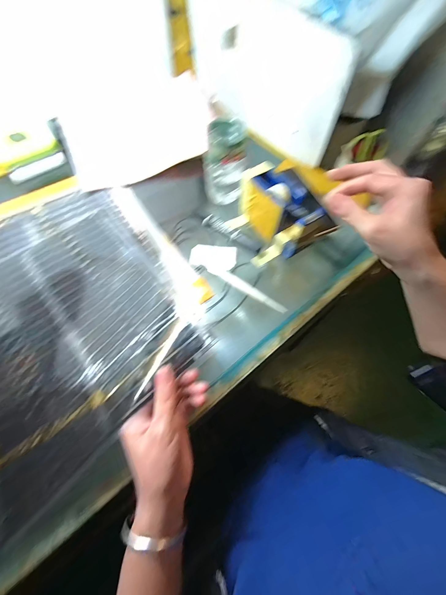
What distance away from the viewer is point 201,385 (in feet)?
0.814

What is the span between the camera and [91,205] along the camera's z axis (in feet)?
1.444

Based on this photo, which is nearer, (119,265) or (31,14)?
(119,265)

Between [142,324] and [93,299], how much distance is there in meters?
0.096

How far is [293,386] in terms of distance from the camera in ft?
3.702

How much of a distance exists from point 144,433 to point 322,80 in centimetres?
56.6

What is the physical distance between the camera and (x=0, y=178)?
1.559 ft

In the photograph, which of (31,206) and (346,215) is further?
(31,206)

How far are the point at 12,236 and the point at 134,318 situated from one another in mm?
288

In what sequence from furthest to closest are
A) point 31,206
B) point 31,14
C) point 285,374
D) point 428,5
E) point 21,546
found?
point 285,374
point 31,14
point 31,206
point 428,5
point 21,546

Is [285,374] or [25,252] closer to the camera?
[25,252]

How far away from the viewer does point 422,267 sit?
231 mm

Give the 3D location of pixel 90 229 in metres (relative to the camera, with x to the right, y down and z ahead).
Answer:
(-0.228, -0.117, 0.411)

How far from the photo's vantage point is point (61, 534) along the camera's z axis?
0.240 metres

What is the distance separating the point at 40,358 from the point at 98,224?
23.4cm

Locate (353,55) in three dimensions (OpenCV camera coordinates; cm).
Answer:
(18.4, -34.1, 33.8)

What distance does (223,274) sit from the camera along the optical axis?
36.6 cm

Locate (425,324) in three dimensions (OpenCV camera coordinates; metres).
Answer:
(0.236, 0.032, 0.278)

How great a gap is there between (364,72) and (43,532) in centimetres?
73.6

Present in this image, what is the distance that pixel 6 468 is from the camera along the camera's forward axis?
256 millimetres

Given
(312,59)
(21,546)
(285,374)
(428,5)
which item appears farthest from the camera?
(285,374)

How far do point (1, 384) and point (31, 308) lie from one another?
0.102 m

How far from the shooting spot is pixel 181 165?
1.643 feet
